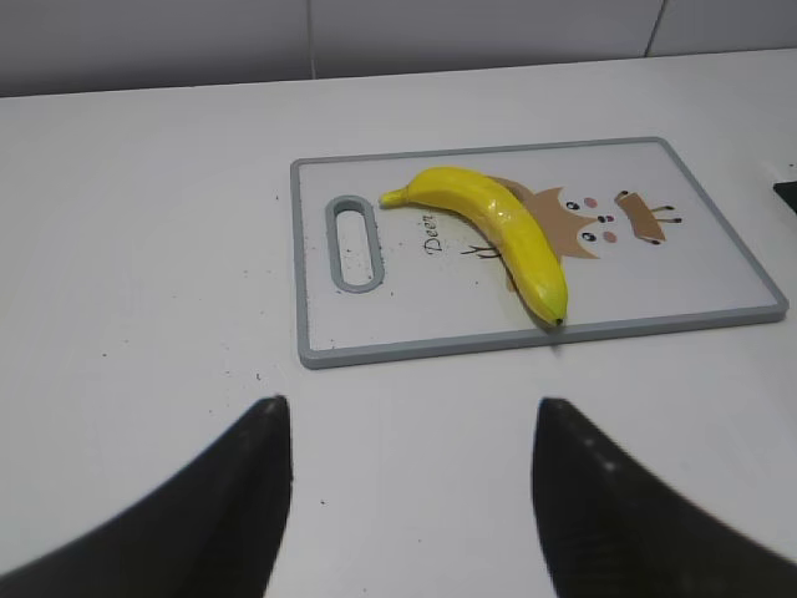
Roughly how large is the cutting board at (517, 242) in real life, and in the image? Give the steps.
Physical size ≈ 35.4 cm
Opposite edges: (295, 265), (726, 221)
Size in the image = √((726 - 295)² + (265 - 221)²) = 433 px
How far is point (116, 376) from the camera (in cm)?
39.4
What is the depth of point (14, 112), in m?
0.59
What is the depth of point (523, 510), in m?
0.35
